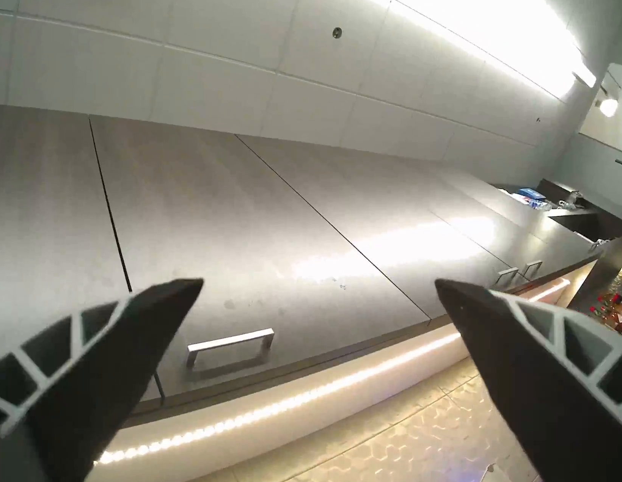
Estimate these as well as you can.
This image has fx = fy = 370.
**Question:** Tell me the distance from the viewpoint to the point at [5, 82]. Answer in m. A rough figure will do. Leave out the unit.
**Answer:** 1.2

**Question:** Determine the distance from the point at [449, 160] to the point at [494, 156]. Answer in m. A rough figure will do. Leave out the unit.
**Answer:** 0.9

**Question:** Nearer to camera: the point at [121, 212], or the point at [343, 176]?
**Answer:** point at [121, 212]

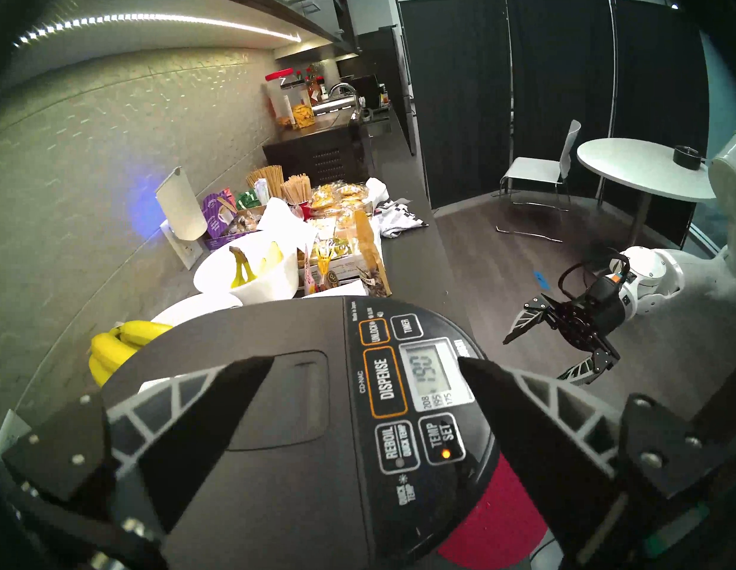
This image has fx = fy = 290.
**Question:** Tell me the distance from the viewpoint to the point at [397, 180]. Answer in m. A rough figure will do. Leave out the unit.
**Answer:** 1.3

**Question:** Determine the distance from the point at [533, 84] to the point at [501, 399]. Answer in m. A rough figure will do. Leave out the unit.
**Answer:** 3.3

**Question:** Nearer to camera: the point at [533, 84], or the point at [218, 244]?
**Answer:** point at [218, 244]

